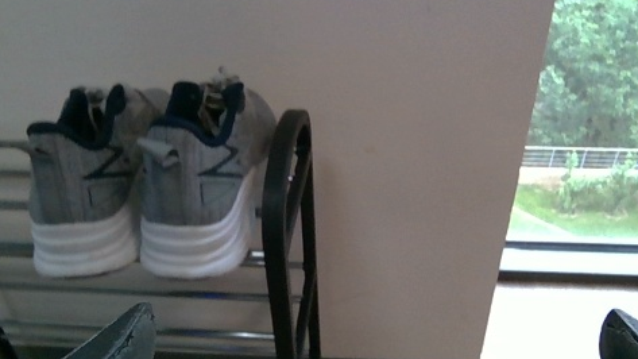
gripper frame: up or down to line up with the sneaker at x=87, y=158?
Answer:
Move down.
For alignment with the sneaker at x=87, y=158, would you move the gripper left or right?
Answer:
Left, judging by the image.
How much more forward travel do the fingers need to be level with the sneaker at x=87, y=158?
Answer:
256 mm from the fingertips.
